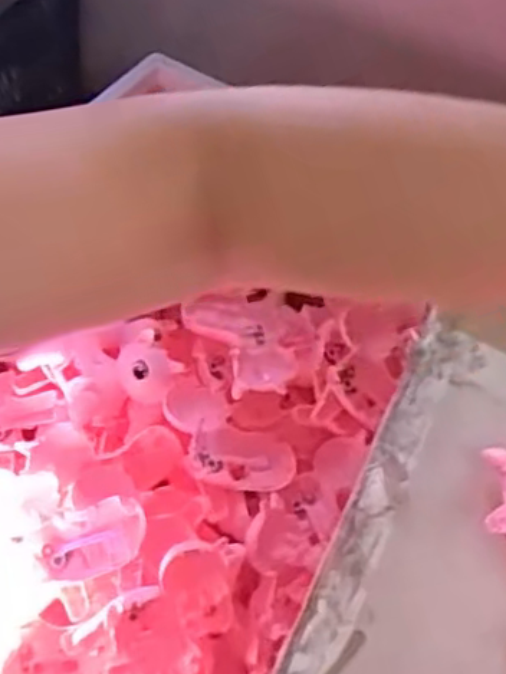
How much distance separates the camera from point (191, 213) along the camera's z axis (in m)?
0.268

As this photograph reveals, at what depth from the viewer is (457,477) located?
470 millimetres

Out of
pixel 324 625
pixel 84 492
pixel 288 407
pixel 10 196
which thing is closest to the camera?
pixel 10 196

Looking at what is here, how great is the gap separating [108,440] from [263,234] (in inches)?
27.20

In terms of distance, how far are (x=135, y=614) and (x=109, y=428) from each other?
21.1 centimetres

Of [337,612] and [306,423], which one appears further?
[306,423]

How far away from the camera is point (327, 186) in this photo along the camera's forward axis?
269 millimetres

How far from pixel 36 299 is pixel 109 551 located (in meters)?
0.593

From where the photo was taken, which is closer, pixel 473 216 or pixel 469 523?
pixel 473 216

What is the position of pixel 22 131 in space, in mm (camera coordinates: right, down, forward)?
(-75, -67, 257)

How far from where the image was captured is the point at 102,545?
2.684 feet

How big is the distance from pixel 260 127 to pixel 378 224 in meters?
0.051

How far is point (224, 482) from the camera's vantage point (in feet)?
2.874

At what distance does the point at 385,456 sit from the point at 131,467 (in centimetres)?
45.4

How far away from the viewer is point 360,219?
0.892ft

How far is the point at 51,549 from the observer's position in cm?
81.8

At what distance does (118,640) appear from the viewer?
32.22 inches

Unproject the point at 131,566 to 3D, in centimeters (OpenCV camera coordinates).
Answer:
(-11.6, 21.3, 81.3)

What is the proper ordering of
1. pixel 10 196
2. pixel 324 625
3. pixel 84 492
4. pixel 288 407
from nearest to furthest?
pixel 10 196 < pixel 324 625 < pixel 84 492 < pixel 288 407

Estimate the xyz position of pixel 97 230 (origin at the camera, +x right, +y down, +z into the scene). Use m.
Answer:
(-0.051, -0.035, 0.264)

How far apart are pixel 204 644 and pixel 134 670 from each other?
0.261 ft

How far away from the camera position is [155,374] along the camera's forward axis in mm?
908

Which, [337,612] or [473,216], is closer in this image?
[473,216]
